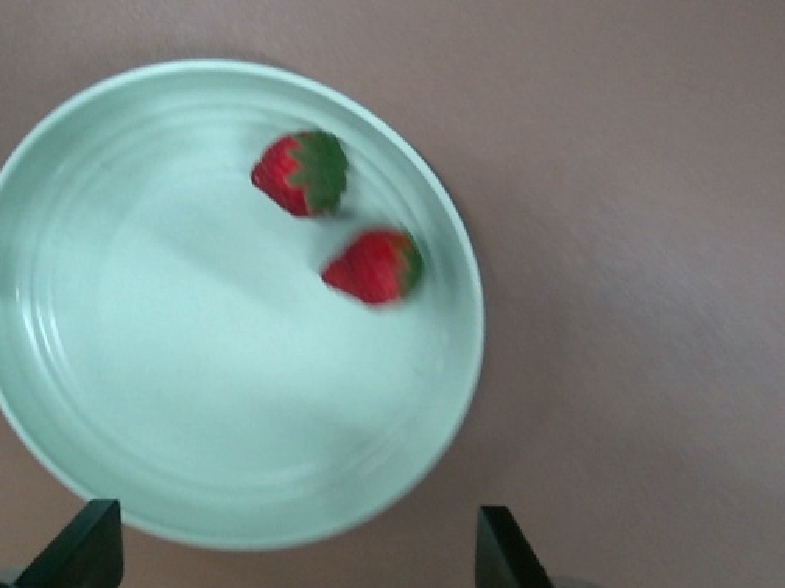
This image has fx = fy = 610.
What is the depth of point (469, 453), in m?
0.274
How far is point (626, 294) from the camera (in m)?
0.248
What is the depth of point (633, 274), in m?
0.245
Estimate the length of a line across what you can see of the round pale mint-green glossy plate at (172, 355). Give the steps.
True size ≈ 19.6 cm
Opposite edges: (0, 172), (453, 435)
Size in pixels = √((453 − 0)² + (435 − 172)²) = 524 px
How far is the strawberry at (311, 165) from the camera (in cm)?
22.0
